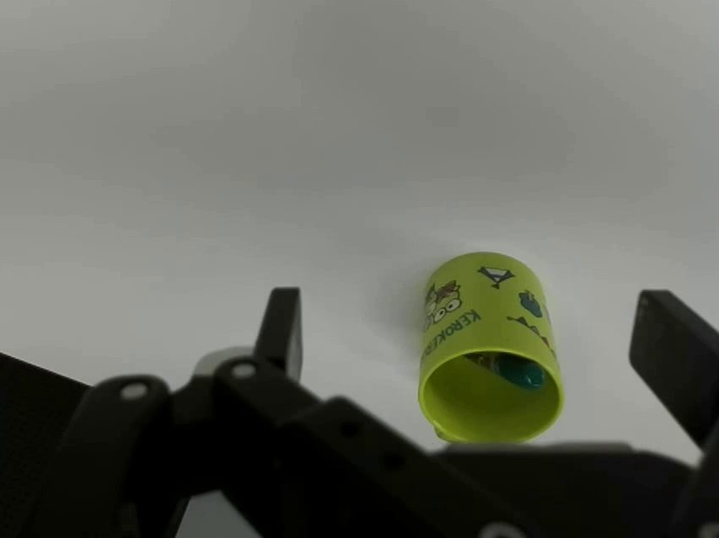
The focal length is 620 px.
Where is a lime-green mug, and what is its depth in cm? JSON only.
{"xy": [488, 406], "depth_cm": 40.2}
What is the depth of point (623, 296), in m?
0.427
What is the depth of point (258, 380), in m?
0.112
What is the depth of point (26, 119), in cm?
40.9
